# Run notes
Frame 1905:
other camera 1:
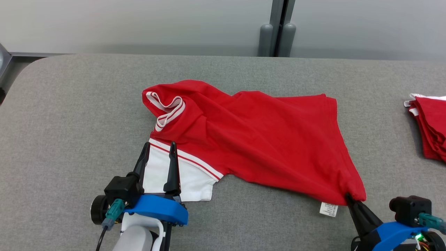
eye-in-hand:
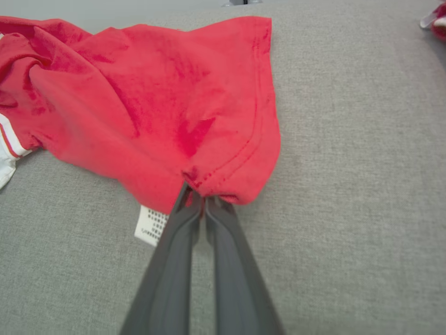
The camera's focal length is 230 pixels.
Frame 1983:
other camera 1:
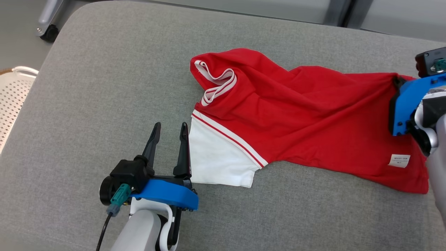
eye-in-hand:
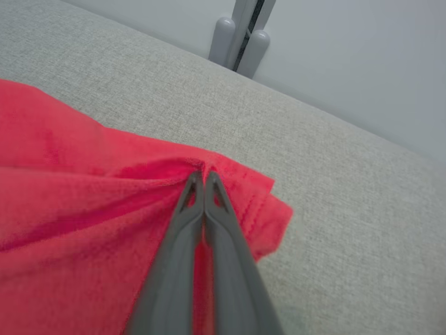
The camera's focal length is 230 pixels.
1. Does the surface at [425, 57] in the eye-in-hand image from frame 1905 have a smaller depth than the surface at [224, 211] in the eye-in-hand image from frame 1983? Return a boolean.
false
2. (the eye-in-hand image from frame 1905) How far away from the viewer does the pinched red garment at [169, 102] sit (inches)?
8.0 inches
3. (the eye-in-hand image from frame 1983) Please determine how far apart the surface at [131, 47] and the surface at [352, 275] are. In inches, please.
9.7 inches
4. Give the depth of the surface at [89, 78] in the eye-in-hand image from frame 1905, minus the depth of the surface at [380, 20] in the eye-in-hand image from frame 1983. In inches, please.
-5.1 inches
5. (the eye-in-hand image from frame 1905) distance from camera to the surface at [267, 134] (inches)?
6.1 inches
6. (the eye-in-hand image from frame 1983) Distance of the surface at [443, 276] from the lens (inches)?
6.6 inches
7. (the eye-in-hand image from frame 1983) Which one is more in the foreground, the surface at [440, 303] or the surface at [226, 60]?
the surface at [440, 303]
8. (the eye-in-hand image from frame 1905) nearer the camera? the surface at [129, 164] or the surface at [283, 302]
the surface at [283, 302]
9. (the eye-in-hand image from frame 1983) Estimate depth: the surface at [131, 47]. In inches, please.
7.7 inches
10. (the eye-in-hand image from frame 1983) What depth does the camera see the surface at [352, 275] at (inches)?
5.9 inches
